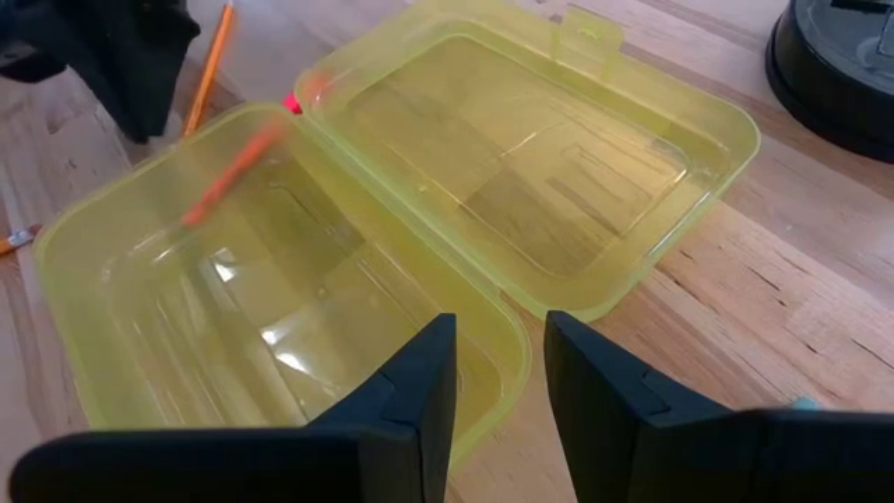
- Estimate the sideways and vertical offset of the orange pencil @ column 225, row 27 from the gripper's line of sight. Give it in mm. A rough figure will do.
= 198 left, 100 up
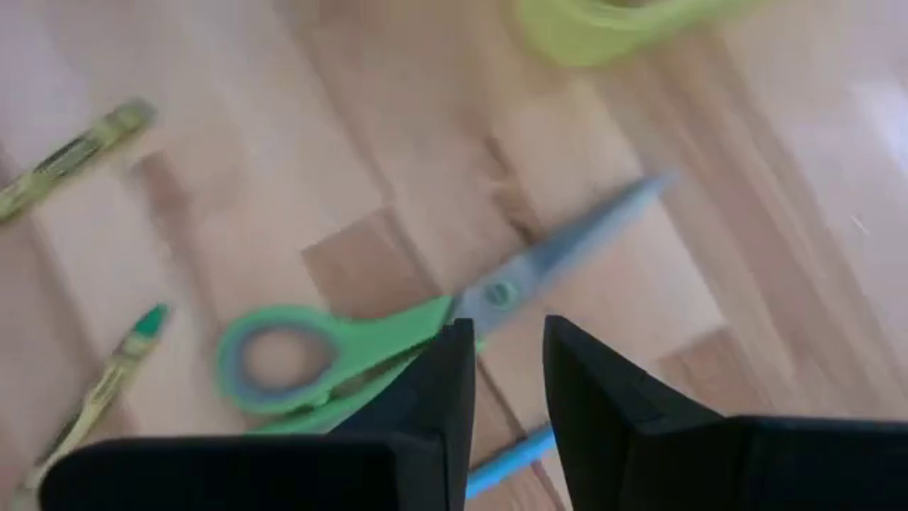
- Estimate the sideways and vertical offset of the green-handled scissors from the gripper's line of sight. Give it in mm. A rough figure will do.
= 46 left, 32 down
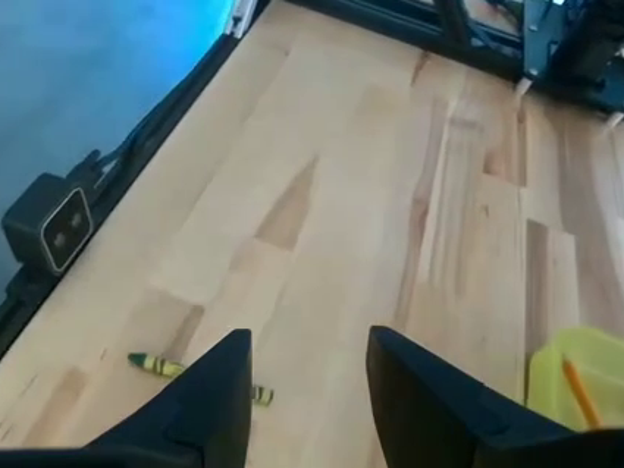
- Estimate the sideways and vertical offset of the orange pencil from the gripper's line of sight. Give it in mm. A rough figure will do.
= 208 right, 142 down
